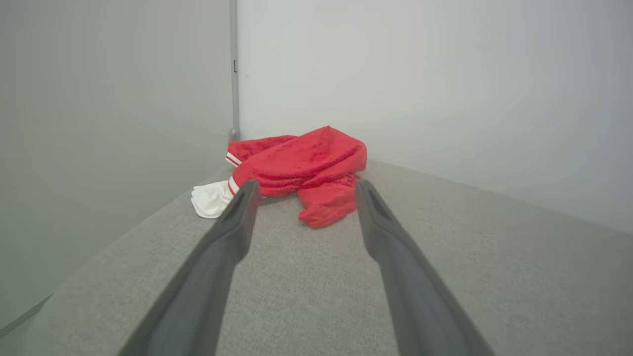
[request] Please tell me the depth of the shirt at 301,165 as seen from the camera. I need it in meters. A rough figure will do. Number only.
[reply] 0.35
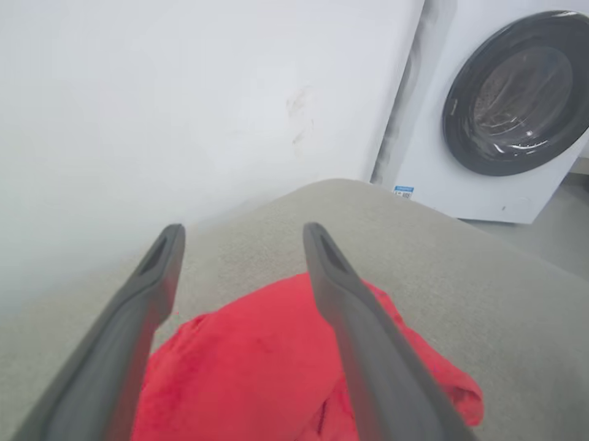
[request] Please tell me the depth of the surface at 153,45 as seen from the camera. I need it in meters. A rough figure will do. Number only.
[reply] 0.38
